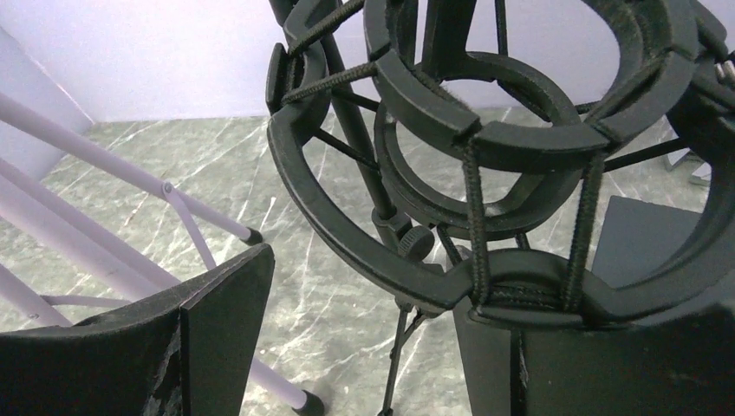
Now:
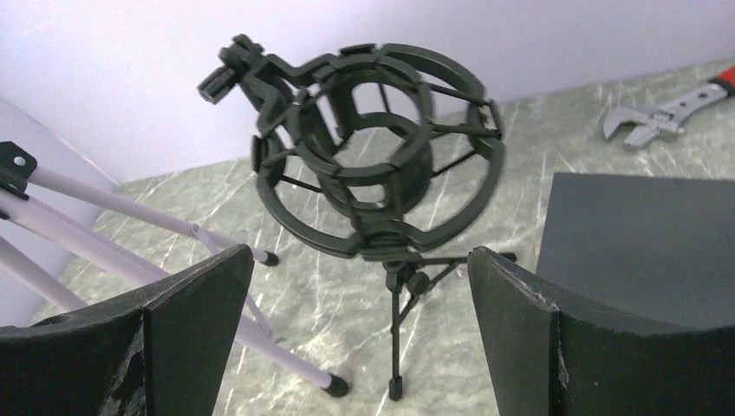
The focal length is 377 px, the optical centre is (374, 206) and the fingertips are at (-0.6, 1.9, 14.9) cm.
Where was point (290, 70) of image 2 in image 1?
out of view
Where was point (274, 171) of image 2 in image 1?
[306, 114]
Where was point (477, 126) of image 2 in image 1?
[725, 93]
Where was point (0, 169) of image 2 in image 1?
out of view
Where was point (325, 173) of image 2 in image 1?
[443, 125]
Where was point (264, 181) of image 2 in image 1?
[287, 128]
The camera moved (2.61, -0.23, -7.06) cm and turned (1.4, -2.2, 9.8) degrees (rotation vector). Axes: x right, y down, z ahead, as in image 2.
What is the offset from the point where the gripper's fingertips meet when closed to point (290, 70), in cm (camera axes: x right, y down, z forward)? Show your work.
Match in image 1: out of view, so can't triangulate
Depth ≈ 16.7 cm
Right of the camera = (x - centre x) × depth / focal length = (290 - 374) × 16.7 / 377 = -3.7 cm
Down from the camera = (y - centre y) × depth / focal length = (70 - 206) × 16.7 / 377 = -6.0 cm
From the fingertips = (right, down, depth) - fingertips = (-3.7, -6.0, 16.7) - (-0.6, 1.9, 14.9) = (-3.1, -7.9, 1.8) cm
Between the fingers? no
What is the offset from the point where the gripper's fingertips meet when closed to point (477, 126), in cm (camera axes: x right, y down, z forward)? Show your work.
Match in image 1: (725, 93)
Lens distortion: small
Corrected for the turn = (725, 93) rotated by (-1.4, 2.2, -9.8) degrees = (725, 38)
Shift in x = 725 - 477 = 248 px
Pixels from centre = 725 - 374 = 351 px
Depth = (focal length × move right - pixels from centre × move ahead) / shift = (377 × 2.61 - 351 × (-7.06)) / 248 = (983.97 - (-2478.06)) / 248 = 3462.03 / 248 = 14.0 cm
Right of the camera = (x - centre x) × depth / focal length = (477 - 374) × 14.0 / 377 = 3.8 cm
Down from the camera = (y - centre y) × depth / focal length = (126 - 206) × 14.0 / 377 = -3.0 cm
From the fingertips = (right, down, depth) - fingertips = (3.8, -3.0, 14.0) - (-0.6, 1.9, 14.9) = (4.4, -4.9, -0.9) cm
Between the fingers? no
